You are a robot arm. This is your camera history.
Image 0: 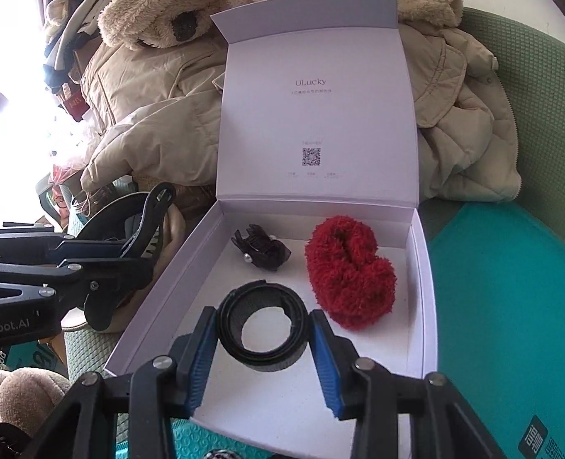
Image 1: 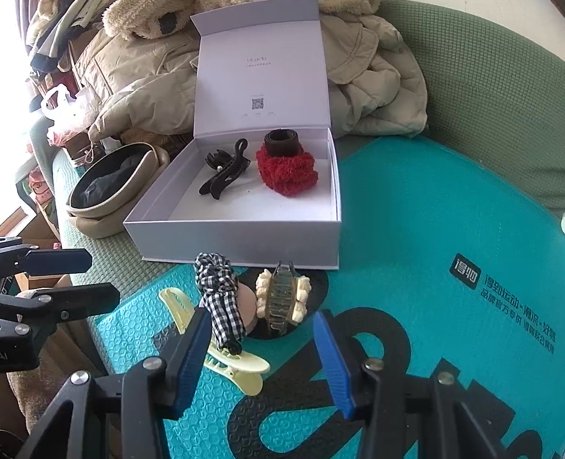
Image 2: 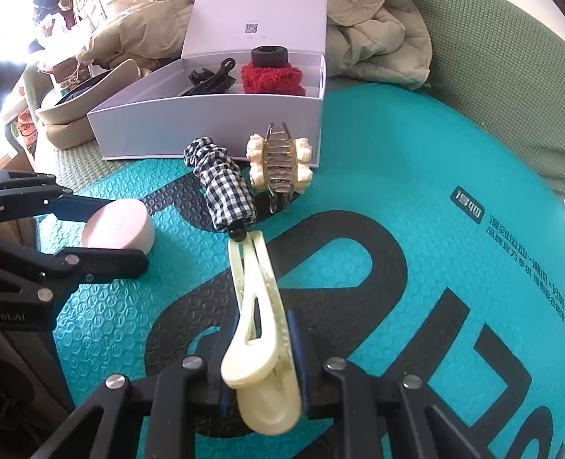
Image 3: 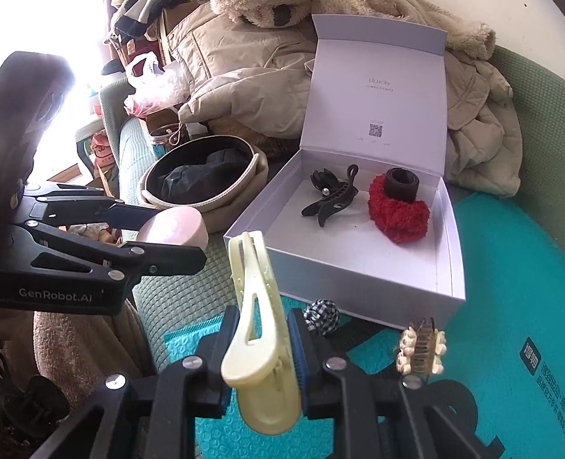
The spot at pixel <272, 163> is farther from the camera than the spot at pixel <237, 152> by 7.1 centimeters.
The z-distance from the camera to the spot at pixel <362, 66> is 34.5 centimeters.
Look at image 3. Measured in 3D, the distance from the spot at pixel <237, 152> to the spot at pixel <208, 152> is 7.7 centimeters.
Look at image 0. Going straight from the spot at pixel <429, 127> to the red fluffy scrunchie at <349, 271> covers 23.4 centimeters.
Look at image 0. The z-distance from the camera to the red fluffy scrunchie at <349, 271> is 19.4 centimeters.
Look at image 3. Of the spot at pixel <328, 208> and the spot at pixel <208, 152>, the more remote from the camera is the spot at pixel <208, 152>.
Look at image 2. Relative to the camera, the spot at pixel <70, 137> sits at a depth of 23.3 centimeters.
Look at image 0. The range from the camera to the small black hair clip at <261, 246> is 26.7 centimeters.
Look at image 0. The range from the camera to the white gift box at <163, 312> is 20.8 centimeters.
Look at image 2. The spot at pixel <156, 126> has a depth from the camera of 18.9 centimeters.
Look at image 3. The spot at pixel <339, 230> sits 31.8 centimeters from the camera.
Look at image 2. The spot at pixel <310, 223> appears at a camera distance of 17.2 centimeters.
